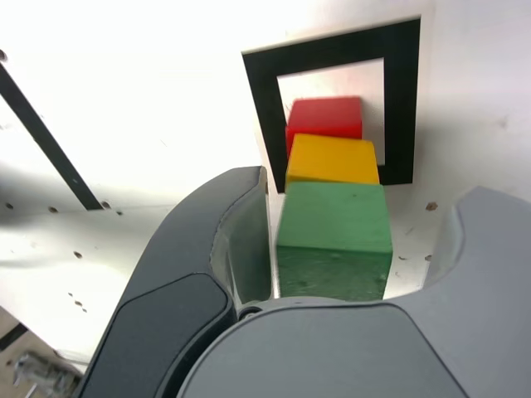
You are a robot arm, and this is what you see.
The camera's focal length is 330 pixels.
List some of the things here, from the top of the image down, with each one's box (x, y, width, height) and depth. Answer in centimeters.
- red block: [285, 96, 77, 61], 17.5 cm
- yellow block: [286, 133, 93, 54], 15.3 cm

